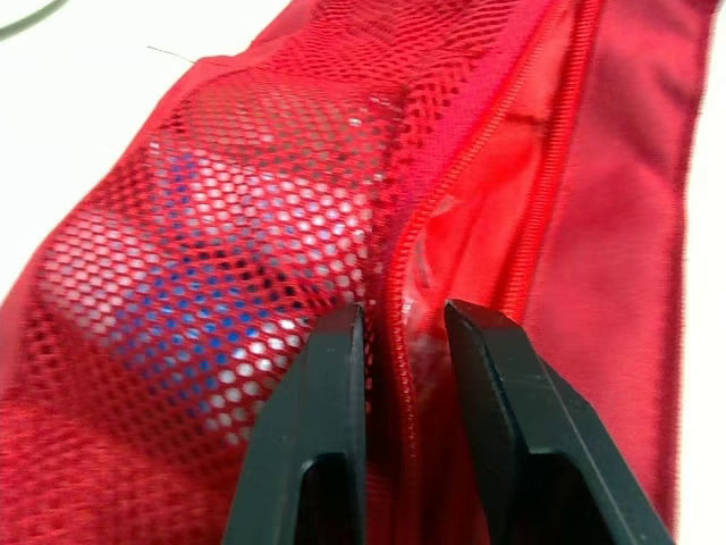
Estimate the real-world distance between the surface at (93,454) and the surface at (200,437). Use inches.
Looks like 1.0 in.

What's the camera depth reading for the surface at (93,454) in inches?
Around 3.6 in.

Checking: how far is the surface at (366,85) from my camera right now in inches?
Somewhere near 4.9 in.

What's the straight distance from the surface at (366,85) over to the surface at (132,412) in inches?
About 3.9 in.

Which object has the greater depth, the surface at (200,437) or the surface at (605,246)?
The surface at (605,246), I'd say.

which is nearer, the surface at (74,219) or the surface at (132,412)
The surface at (132,412) is closest.

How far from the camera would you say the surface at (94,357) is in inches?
Depth: 3.8 in.

